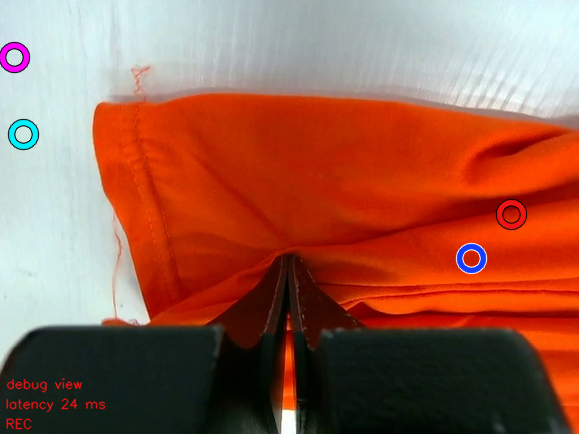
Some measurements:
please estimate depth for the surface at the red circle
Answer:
119 mm
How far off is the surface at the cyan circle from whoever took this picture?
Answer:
148 mm
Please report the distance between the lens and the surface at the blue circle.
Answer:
124 mm
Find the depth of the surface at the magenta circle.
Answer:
133 mm
